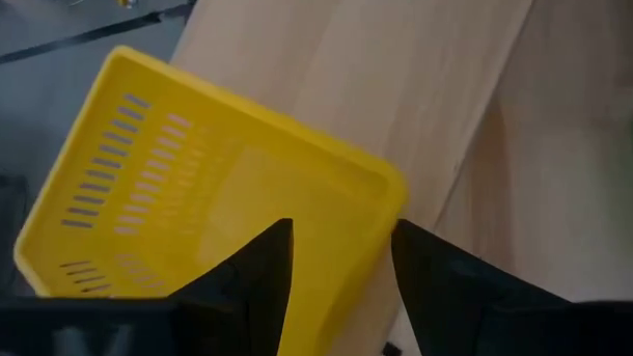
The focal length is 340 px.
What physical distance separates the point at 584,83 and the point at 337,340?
0.257 meters

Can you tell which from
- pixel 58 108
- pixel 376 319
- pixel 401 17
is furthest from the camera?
pixel 58 108

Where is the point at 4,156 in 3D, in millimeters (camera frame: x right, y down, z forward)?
(-1945, -136, 2084)

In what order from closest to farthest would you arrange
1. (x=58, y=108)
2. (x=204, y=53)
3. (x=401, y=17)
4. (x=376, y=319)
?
1. (x=376, y=319)
2. (x=401, y=17)
3. (x=204, y=53)
4. (x=58, y=108)

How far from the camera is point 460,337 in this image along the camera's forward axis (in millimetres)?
68

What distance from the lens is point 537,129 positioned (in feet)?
0.826

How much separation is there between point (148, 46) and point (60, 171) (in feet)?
6.198

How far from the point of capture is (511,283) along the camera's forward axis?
0.214 feet

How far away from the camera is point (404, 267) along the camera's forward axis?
0.313 feet

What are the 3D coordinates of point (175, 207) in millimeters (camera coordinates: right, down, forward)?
(-79, 16, 188)

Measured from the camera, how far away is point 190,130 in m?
0.176

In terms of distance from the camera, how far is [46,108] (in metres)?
1.998

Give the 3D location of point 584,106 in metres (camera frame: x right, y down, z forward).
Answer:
(0.196, -0.052, 0.242)

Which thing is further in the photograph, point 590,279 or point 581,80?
point 581,80

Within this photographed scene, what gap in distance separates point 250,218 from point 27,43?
2.937 m

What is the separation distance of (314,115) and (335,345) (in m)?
0.103

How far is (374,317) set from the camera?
0.439 feet

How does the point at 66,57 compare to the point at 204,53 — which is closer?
the point at 204,53

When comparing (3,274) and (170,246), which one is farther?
(3,274)

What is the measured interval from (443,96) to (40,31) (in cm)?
291.6

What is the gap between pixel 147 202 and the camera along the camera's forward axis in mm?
184

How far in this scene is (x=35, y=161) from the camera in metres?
1.941

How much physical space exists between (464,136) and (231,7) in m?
0.156
